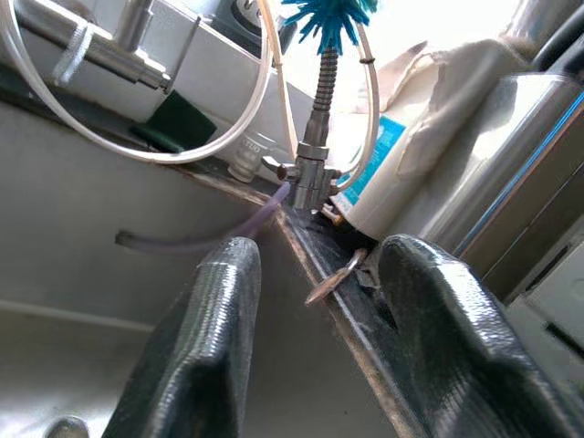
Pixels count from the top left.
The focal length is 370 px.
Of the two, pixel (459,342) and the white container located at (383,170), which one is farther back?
white container located at (383,170)

